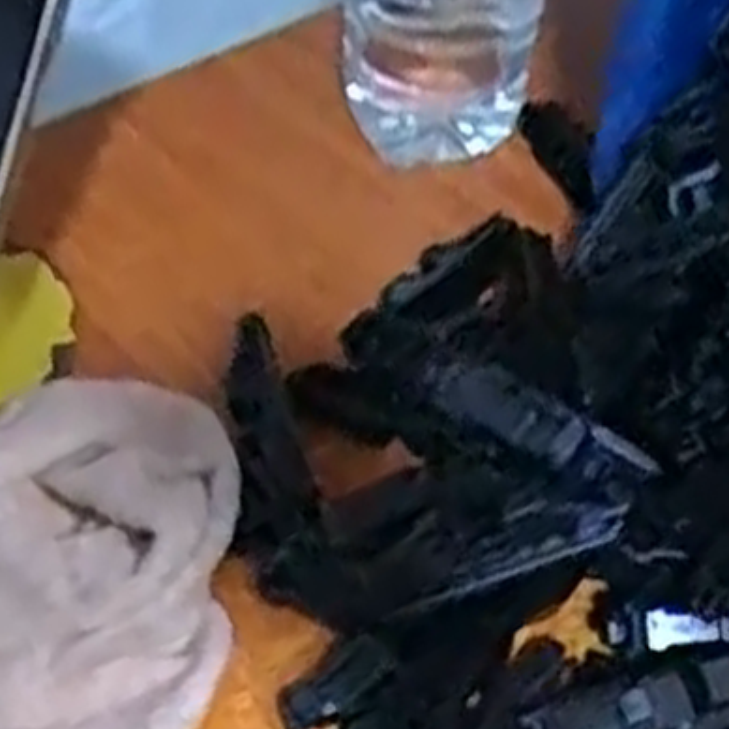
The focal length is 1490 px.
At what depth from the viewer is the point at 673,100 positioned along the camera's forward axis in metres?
0.488

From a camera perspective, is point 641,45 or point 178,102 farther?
point 178,102

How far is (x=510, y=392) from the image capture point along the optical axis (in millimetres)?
441

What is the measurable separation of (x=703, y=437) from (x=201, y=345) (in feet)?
0.611

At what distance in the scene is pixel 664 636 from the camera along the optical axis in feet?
1.274

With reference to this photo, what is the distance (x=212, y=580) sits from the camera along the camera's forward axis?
40.6cm

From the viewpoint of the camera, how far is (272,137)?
1.832 feet

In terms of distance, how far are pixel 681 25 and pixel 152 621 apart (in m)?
0.245

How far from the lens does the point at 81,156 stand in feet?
1.855

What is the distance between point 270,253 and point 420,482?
5.08 inches

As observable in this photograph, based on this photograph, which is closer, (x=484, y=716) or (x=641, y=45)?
(x=484, y=716)

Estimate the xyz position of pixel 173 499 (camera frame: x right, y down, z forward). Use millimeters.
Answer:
(-52, 37, 404)

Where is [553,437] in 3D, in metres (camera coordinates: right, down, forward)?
(0.053, 0.021, 0.422)

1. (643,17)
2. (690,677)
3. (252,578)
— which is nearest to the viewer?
(690,677)

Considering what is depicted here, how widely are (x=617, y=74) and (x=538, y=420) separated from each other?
12.0 centimetres

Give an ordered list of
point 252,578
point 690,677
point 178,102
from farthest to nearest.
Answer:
point 178,102 > point 252,578 > point 690,677

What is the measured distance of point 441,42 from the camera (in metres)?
0.552

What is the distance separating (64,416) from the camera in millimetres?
441

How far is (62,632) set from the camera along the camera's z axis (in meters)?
0.375

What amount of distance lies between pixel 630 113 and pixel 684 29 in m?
0.029

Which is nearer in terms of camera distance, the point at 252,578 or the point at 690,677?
the point at 690,677

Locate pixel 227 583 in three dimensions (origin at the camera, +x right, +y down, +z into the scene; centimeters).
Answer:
(-3.8, 6.1, 41.1)
